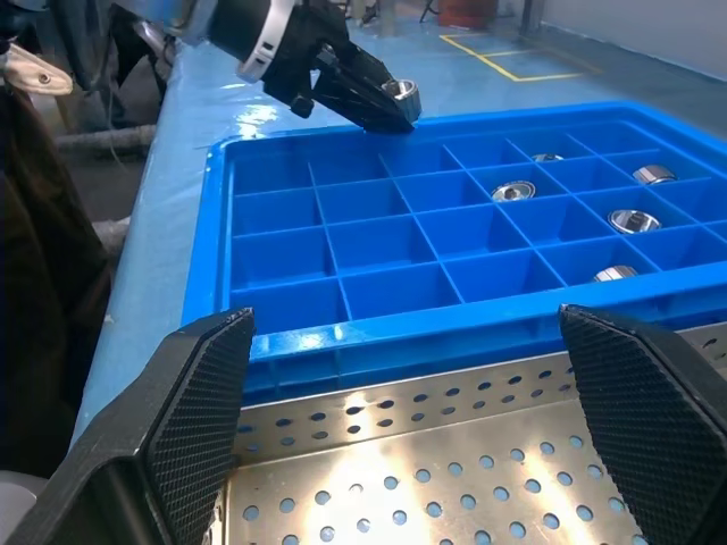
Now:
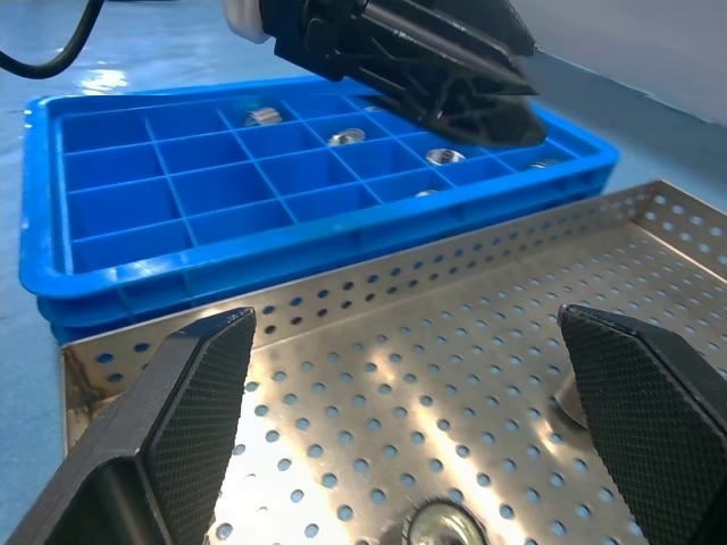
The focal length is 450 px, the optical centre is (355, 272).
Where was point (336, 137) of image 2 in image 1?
[502, 190]
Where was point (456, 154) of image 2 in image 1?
[649, 219]
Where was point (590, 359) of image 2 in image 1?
on the gripper
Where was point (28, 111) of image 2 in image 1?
[210, 155]
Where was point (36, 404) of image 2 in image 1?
hidden
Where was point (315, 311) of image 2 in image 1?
[471, 403]
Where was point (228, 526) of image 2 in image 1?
out of view
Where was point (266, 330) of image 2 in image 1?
[412, 418]
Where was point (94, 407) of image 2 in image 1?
[230, 473]
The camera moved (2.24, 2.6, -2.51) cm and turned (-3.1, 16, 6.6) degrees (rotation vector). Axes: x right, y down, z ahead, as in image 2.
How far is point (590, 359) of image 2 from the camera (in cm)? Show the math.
In image 1: it moves with the camera, so can't triangulate
Depth by eye ≈ 9.0 cm
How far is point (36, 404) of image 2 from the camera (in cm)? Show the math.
In image 1: hidden, so can't triangulate
Depth by eye ≈ 21.2 cm
